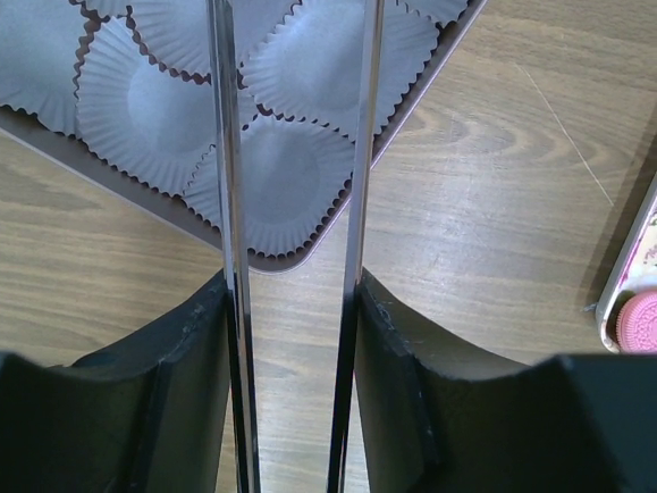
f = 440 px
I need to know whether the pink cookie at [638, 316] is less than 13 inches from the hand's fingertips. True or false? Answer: True.
